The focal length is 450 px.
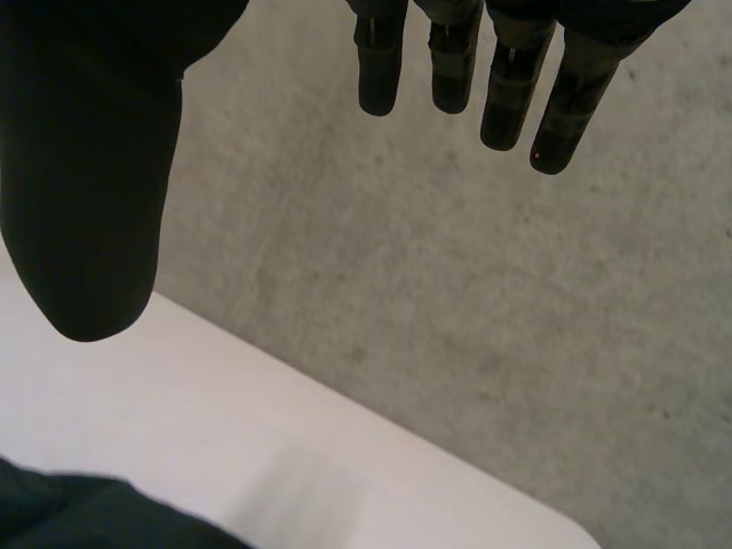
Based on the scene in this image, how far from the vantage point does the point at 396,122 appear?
0.628 m

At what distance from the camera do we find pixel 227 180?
0.681m

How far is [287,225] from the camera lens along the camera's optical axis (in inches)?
26.78

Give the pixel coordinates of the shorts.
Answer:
(80, 516)

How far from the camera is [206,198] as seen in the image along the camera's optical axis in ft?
2.267

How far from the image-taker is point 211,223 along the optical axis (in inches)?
27.46

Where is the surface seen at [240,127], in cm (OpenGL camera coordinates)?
(-17.9, 21.2, -66.4)

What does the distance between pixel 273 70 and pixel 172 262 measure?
33.5cm

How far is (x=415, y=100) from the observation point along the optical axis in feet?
2.024

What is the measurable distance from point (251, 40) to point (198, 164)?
19.5 cm

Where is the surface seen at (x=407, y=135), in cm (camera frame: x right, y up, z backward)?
(6.4, 18.9, -62.8)

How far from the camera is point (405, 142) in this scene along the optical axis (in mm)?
631

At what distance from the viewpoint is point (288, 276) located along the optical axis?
2.279 ft

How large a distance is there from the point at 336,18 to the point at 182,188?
336 millimetres

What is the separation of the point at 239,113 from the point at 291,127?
3.19 inches
